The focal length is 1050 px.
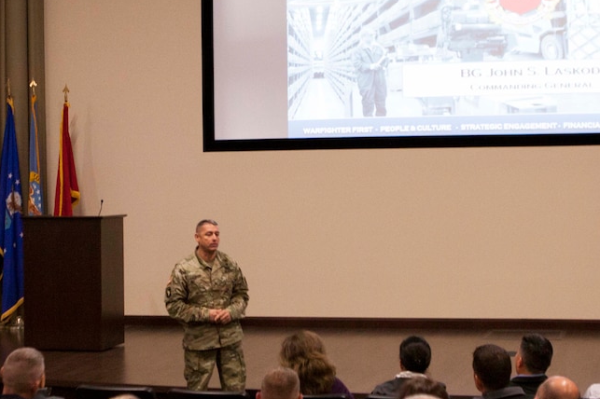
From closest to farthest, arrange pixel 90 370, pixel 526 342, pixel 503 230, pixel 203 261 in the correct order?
pixel 526 342, pixel 203 261, pixel 90 370, pixel 503 230

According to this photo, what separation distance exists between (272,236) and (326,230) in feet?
1.58

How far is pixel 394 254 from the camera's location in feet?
29.4

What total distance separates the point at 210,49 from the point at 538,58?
9.38 ft

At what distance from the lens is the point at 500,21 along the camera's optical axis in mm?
8369

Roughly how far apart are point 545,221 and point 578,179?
17.0 inches

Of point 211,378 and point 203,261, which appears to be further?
point 211,378

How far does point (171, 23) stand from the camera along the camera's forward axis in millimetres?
9388

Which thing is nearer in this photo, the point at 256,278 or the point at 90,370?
the point at 90,370

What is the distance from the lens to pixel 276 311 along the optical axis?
924cm

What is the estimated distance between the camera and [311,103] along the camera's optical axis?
8.89 meters

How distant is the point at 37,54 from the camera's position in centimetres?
964

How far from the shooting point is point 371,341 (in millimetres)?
8375

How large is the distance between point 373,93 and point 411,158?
647 millimetres

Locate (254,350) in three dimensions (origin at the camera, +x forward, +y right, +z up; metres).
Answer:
(8.07, -0.35, -1.15)

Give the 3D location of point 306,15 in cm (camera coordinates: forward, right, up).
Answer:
(889, 6, 157)

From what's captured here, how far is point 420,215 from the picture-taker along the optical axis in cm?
890

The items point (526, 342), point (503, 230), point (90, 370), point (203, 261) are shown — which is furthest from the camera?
point (503, 230)

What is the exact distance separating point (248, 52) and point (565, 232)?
308 cm

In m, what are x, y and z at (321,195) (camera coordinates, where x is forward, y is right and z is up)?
(9.10, 0.19, 0.04)

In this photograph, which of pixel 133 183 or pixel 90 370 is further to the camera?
pixel 133 183

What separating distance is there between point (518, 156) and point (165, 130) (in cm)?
313

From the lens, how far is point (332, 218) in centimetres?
910
